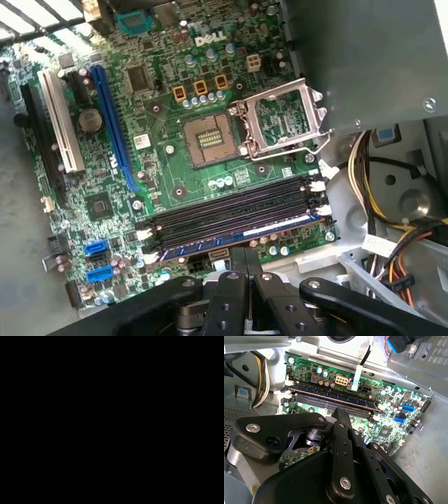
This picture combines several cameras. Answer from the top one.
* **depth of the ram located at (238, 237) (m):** 0.217
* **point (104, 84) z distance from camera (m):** 0.230
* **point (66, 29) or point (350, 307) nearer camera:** point (350, 307)
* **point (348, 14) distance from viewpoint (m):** 0.152
